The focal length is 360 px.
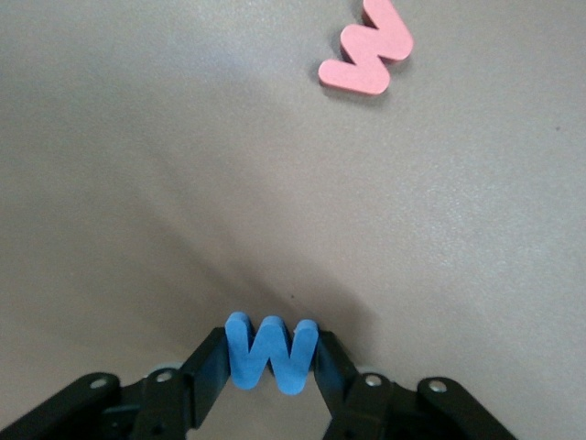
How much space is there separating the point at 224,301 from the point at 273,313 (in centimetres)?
2.1

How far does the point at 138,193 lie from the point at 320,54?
3.50 inches

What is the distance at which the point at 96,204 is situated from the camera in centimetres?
14.3

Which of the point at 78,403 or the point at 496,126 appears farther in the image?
the point at 496,126

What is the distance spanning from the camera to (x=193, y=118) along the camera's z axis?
0.136m

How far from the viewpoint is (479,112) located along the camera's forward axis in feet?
0.436

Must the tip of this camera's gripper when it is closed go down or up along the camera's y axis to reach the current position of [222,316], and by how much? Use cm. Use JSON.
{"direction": "up", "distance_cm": 2.3}

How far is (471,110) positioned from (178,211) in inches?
4.72

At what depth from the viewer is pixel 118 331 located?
0.499 feet

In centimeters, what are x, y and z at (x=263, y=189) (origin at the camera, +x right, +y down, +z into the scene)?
(-1.3, -1.4, 14.0)

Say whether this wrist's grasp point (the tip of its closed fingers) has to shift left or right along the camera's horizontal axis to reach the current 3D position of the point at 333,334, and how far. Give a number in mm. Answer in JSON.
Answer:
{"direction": "right", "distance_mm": 26}

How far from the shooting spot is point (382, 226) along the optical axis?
14.1 centimetres

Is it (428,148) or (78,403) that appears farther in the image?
(428,148)

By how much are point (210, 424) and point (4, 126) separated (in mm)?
151

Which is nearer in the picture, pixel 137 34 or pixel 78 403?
pixel 78 403

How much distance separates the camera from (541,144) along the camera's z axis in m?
0.134

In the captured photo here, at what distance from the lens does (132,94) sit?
135mm

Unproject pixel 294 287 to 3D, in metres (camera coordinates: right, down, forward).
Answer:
(-0.001, 0.026, 0.147)

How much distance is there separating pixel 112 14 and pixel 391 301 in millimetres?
154

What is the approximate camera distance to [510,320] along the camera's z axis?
0.482ft

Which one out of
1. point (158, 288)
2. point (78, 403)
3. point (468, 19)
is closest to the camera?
point (78, 403)

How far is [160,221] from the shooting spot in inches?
5.64

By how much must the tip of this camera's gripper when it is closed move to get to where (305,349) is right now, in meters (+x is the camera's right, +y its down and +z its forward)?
(0.014, -0.011, -0.021)

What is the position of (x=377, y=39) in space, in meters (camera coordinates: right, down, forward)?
(0.029, -0.064, 0.124)

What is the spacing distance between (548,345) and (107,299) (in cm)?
18.8

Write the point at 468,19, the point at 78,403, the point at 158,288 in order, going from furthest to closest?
the point at 158,288, the point at 468,19, the point at 78,403

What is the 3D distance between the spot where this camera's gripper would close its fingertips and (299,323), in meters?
0.030
